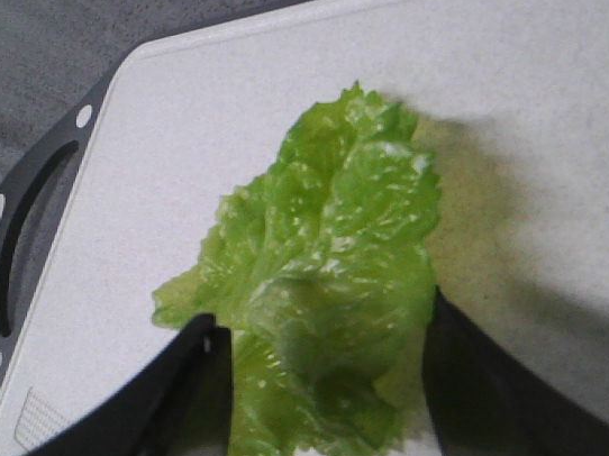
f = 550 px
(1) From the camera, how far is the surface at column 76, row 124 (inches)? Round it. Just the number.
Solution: 13
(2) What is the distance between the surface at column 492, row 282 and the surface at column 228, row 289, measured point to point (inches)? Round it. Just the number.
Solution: 3
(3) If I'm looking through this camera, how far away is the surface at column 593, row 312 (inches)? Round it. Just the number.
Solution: 5
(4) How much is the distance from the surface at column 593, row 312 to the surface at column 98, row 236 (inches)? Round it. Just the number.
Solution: 9
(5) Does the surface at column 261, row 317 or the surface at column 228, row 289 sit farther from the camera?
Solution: surface at column 228, row 289
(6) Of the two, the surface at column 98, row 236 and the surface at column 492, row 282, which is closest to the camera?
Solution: surface at column 492, row 282
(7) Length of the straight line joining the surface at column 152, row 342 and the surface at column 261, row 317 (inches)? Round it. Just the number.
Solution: 4
